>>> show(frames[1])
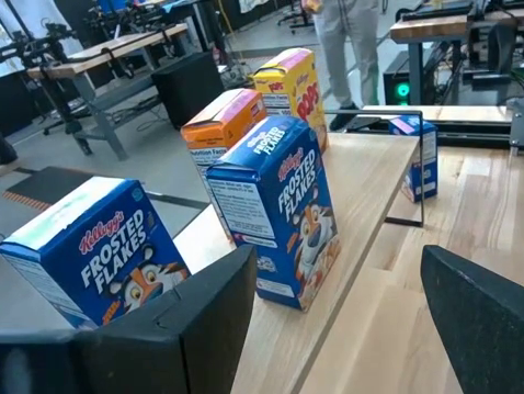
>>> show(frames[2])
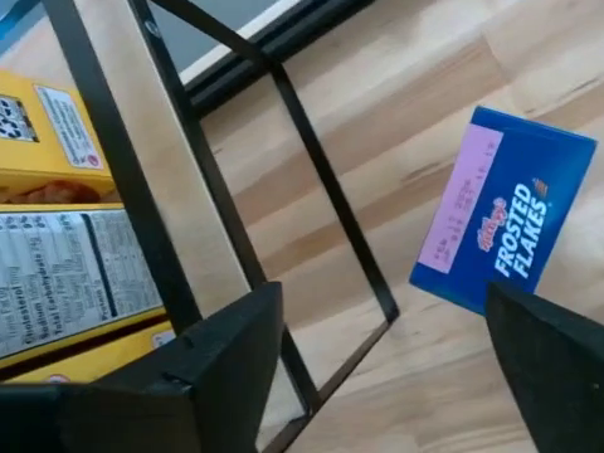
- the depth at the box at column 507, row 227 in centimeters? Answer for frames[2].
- It's about 14.5 centimeters away.
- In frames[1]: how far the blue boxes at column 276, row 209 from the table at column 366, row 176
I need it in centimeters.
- About 20.0 centimeters apart.
